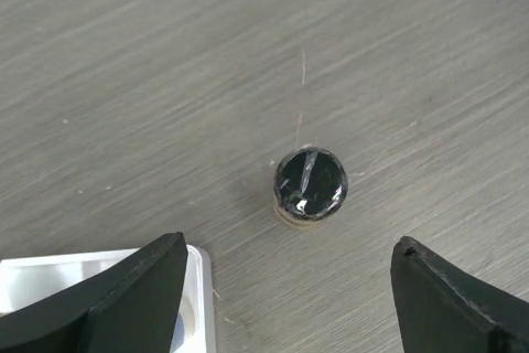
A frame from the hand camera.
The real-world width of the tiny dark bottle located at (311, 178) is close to 4.3 cm.
